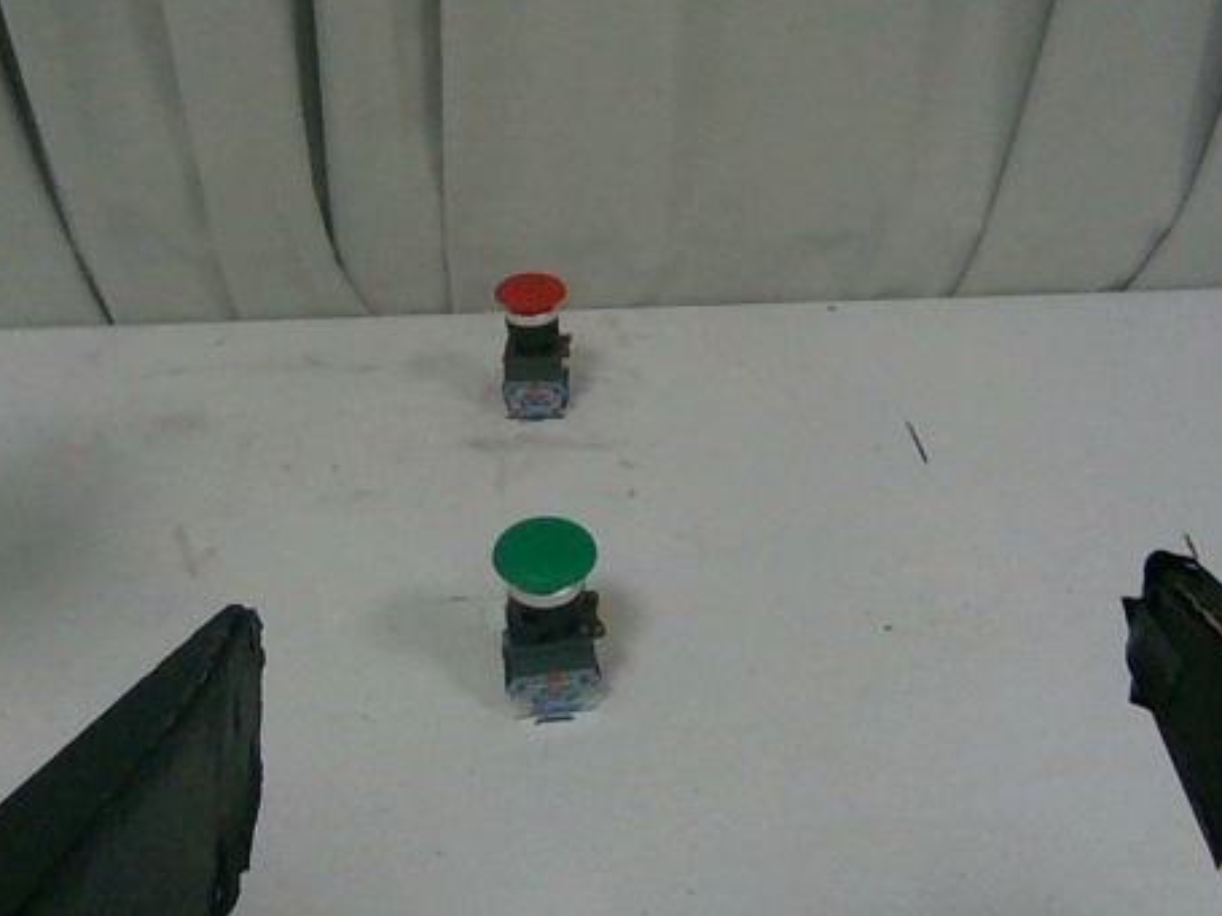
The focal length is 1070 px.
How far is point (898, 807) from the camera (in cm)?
38.0
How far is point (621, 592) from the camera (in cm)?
47.9
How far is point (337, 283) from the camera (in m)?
0.687
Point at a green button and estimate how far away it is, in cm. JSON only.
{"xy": [543, 557], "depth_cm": 38.5}
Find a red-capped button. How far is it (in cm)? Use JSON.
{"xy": [530, 291], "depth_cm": 57.3}
